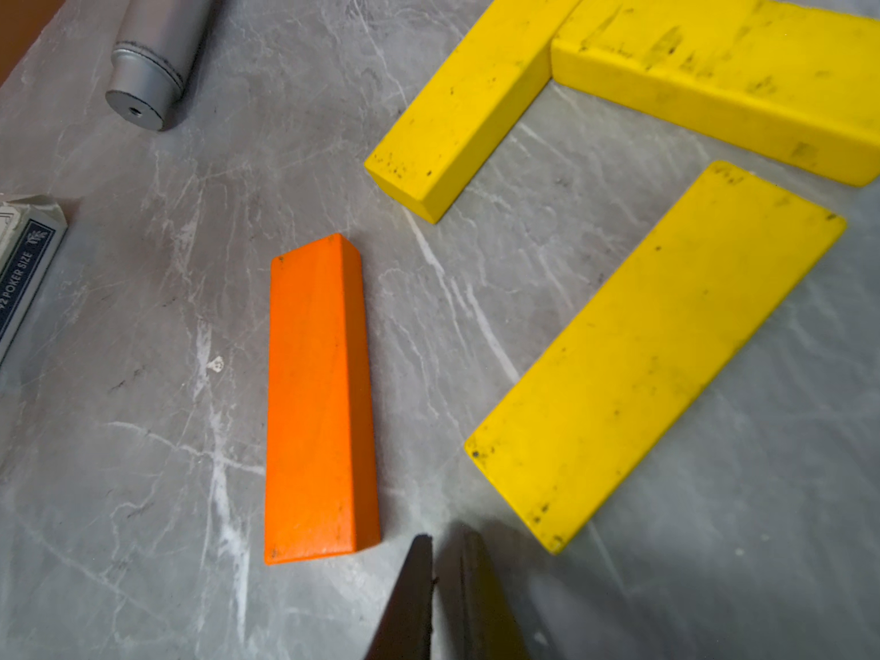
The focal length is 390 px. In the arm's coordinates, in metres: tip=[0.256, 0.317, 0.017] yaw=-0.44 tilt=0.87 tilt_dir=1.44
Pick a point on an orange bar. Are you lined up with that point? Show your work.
Orange bar: pixel (319, 404)
Where the gripper would land if lowered straight down: (456, 551)
Offset right in the picture: about -0.036 m
Offset up in the picture: about 0.035 m
Picture right, in the arm's axes = (cos(yaw), sin(yaw)) = (cos(-0.44), sin(-0.44)) = (0.905, -0.426)
Picture up, in the arm's axes = (-sin(yaw), cos(yaw)) = (0.426, 0.905)
Move = offset right * picture right + offset up * picture up = -0.036 * (0.905, -0.426) + 0.035 * (0.426, 0.905) = (-0.018, 0.047) m
Target = tip + move = (0.256, 0.317) + (-0.018, 0.047) = (0.238, 0.364) m
Distance to move = sqrt((-0.018)^2 + 0.047^2) = 0.050 m
Lined up (within 0.02 m)? 0.050 >= 0.02, so no
